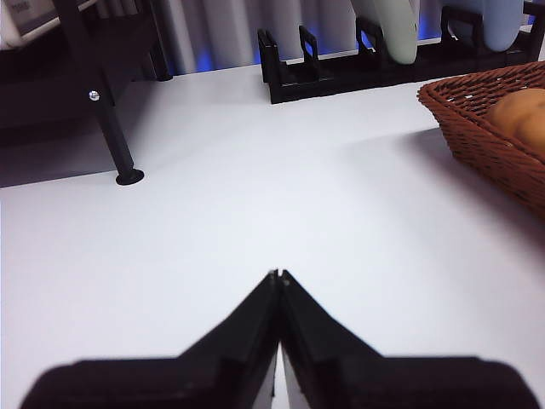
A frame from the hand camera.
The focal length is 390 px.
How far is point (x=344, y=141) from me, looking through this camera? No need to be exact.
444 mm.
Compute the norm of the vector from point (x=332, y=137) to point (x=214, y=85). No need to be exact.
296 mm.
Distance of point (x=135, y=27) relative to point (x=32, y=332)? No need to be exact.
456 mm.
